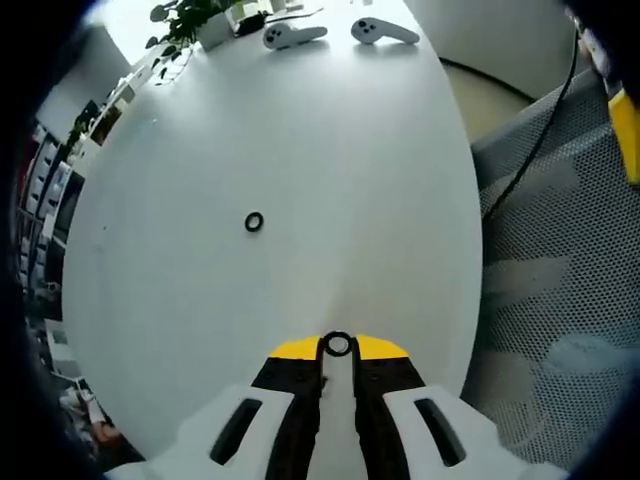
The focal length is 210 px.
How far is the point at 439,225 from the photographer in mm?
168

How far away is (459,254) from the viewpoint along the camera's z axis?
6.28 inches

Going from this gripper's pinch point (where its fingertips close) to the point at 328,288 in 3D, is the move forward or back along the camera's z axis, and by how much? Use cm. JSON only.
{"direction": "forward", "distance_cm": 4.0}

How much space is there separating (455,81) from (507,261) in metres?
1.935

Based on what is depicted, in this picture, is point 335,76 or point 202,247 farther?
point 335,76

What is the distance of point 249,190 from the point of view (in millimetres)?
195

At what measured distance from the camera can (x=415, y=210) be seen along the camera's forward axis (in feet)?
0.567

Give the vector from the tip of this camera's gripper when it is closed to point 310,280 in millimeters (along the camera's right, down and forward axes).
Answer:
(-16, -21, 43)

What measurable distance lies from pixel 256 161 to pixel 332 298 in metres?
0.159

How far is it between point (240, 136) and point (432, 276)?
0.258 m

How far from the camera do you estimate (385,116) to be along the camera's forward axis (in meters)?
0.203

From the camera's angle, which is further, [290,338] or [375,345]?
[290,338]

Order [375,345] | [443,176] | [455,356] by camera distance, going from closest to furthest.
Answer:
1. [375,345]
2. [455,356]
3. [443,176]

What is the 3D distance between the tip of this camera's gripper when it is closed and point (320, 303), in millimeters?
39

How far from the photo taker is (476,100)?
108.7 cm

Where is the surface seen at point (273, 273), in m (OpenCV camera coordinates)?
(-0.051, 0.025, 0.172)

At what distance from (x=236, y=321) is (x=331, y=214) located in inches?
5.00

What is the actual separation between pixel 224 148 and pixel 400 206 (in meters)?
0.213

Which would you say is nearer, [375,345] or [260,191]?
[375,345]

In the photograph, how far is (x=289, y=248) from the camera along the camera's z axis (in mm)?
176

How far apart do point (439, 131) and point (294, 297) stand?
22.8 centimetres

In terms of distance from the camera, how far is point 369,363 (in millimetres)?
76

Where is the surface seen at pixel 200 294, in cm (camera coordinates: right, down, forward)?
(-13.1, 5.0, 17.4)

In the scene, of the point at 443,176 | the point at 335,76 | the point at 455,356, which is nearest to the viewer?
the point at 455,356

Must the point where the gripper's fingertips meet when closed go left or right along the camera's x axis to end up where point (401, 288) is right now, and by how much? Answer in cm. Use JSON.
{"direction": "right", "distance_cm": 5.6}

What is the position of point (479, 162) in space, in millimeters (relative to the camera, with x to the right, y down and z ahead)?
(164, -91, 184)

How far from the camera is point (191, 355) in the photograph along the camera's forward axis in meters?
0.159
